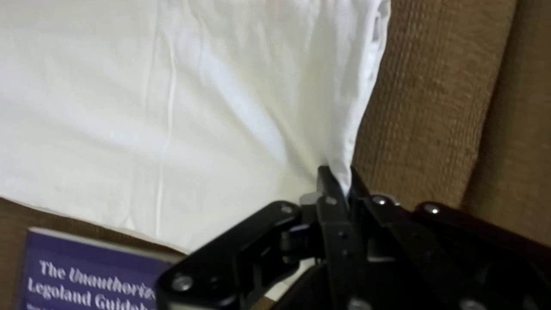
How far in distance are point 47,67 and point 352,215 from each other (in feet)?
0.788

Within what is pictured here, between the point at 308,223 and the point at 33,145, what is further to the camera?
the point at 33,145

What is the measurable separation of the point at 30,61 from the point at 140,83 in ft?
0.274

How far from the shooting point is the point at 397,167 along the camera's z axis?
9.20 inches

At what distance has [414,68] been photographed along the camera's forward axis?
0.229 meters

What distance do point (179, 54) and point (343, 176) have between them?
0.477ft

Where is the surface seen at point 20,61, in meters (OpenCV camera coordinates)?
(-0.188, -0.069, 0.231)

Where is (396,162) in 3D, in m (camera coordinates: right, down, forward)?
(0.088, 0.005, 0.233)

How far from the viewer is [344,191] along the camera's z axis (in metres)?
0.143

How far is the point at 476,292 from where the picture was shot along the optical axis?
7.2 cm

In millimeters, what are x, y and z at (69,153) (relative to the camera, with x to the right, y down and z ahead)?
(-157, -2, 239)

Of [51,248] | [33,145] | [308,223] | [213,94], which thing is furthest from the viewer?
[51,248]

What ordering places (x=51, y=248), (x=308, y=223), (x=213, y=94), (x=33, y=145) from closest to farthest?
(x=308, y=223) < (x=213, y=94) < (x=33, y=145) < (x=51, y=248)

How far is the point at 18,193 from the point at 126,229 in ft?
0.285

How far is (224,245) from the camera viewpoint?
0.099 m

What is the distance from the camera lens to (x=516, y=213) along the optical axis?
223 mm

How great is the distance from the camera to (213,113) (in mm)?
221

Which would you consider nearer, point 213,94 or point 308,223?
point 308,223

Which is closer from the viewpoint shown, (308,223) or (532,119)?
(308,223)

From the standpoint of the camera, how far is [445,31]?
0.745 ft

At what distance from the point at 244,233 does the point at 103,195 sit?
18.2 cm

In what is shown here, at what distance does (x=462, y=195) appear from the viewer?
0.233 meters

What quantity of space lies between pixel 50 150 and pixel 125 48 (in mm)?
96
